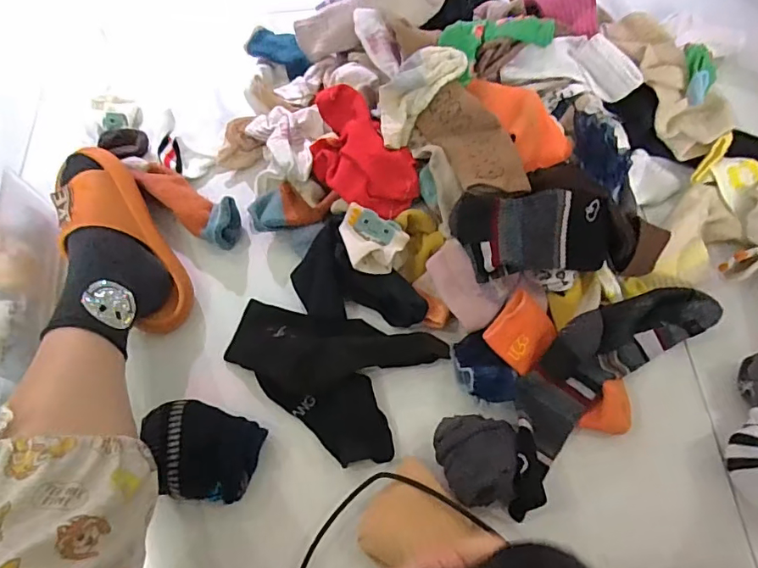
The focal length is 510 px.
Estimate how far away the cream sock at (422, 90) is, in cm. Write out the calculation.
Endpoints: (459, 50), (384, 145)
Real size: about 13.5 cm
Size in pixels = sqrt((459 - 384)^2 + (145 - 50)^2) = 121 px
Depth = focal length * real size / size in pixels = 510 * 13.5 / 121 = 56.9 cm
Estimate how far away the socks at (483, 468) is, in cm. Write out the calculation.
Endpoints: (438, 465), (548, 465)
Real size: about 10.4 cm
Size in pixels = 548 - 438 = 110 px
Depth = focal length * real size / size in pixels = 510 * 10.4 / 110 = 48.2 cm
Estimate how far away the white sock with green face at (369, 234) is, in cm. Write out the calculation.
Endpoints: (339, 231), (401, 258)
Real size: about 7.4 cm
Size in pixels = sqrt((401 - 339)^2 + (258 - 231)^2) = 68 px
Depth = focal length * real size / size in pixels = 510 * 7.4 / 68 = 55.5 cm
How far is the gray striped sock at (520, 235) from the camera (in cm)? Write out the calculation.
Endpoints: (450, 233), (610, 228)
Real size: about 16.3 cm
Size in pixels = sqrt((610 - 450)^2 + (233 - 228)^2) = 160 px
Depth = focal length * real size / size in pixels = 510 * 16.3 / 160 = 52.0 cm
